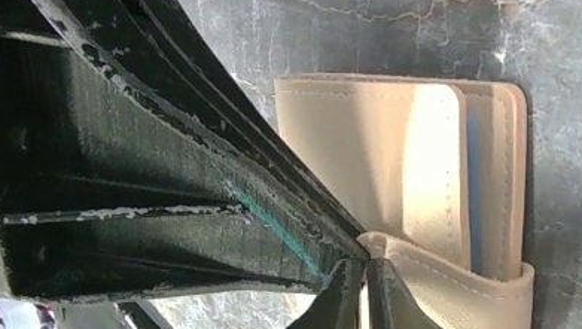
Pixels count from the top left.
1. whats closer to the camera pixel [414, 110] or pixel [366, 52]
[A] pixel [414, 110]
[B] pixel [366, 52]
A
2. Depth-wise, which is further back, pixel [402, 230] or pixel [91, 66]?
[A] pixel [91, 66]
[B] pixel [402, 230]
B
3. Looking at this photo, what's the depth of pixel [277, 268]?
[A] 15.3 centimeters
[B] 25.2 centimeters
A
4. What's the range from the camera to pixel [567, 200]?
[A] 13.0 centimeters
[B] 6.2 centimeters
A
